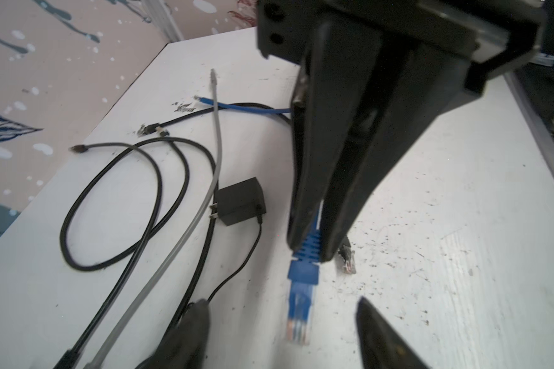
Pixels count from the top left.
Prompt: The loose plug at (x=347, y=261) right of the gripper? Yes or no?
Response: yes

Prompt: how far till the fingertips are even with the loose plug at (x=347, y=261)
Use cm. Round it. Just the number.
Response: 8

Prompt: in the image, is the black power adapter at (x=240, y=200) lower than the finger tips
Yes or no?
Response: no

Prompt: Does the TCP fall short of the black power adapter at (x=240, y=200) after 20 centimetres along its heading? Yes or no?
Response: no

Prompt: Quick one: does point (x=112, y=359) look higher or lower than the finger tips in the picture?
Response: lower

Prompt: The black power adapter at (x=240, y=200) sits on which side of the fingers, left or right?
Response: left

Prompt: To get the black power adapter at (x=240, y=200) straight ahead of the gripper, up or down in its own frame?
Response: down

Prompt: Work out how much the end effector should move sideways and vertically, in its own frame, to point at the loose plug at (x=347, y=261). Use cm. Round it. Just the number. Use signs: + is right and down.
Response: 6, 5

